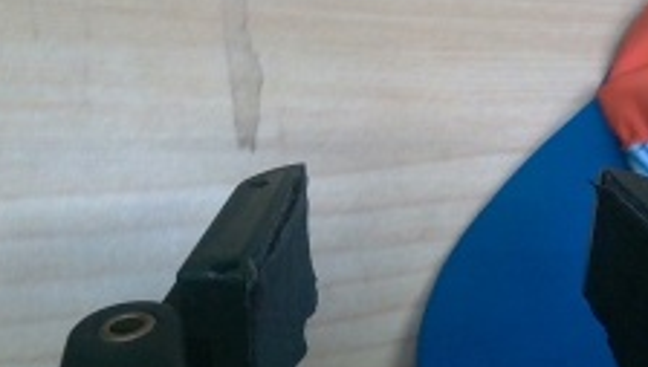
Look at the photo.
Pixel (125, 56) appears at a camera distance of one hundred seventy-seven millimetres.
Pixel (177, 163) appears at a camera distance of one hundred sixty-six millimetres.
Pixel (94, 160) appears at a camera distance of one hundred sixty-four millimetres.
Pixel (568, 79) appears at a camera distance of one hundred ninety-two millimetres.
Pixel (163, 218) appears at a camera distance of one hundred fifty-nine millimetres.
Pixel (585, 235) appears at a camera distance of one hundred forty-eight millimetres.
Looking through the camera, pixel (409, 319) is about one hundred fifty-four millimetres away.
